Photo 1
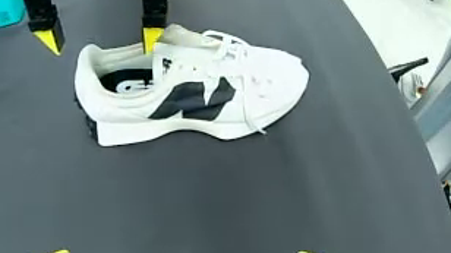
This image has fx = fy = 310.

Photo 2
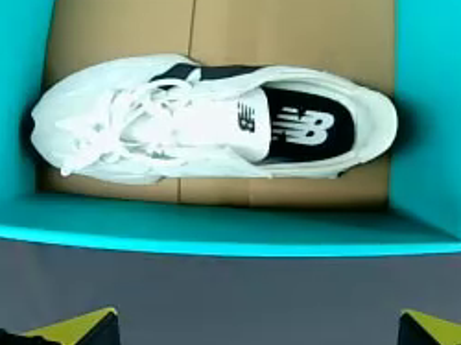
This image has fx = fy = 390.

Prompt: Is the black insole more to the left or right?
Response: Right

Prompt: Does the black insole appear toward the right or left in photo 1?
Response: Left

